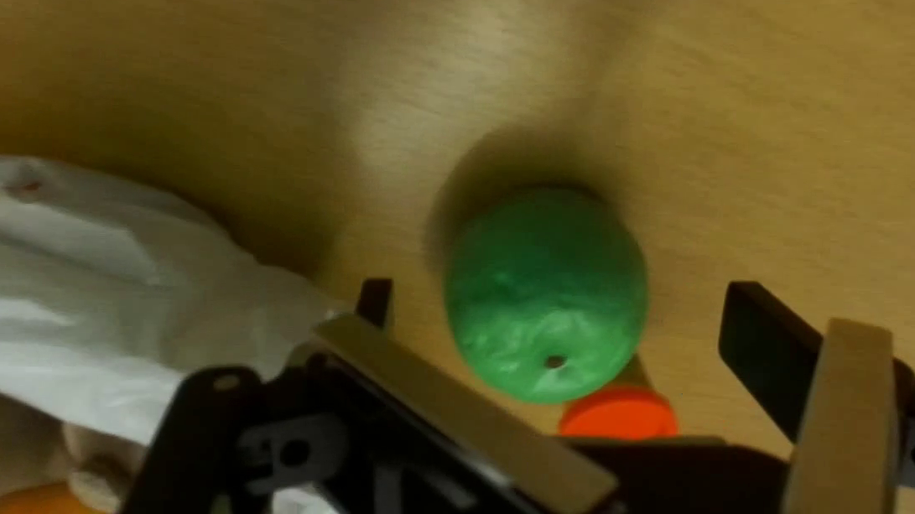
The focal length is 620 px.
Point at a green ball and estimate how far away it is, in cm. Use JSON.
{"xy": [547, 298], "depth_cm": 20.4}
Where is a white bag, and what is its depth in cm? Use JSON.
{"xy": [85, 293], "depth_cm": 18.0}
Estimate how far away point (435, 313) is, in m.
0.297
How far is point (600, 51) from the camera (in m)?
0.219
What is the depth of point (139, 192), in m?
0.229
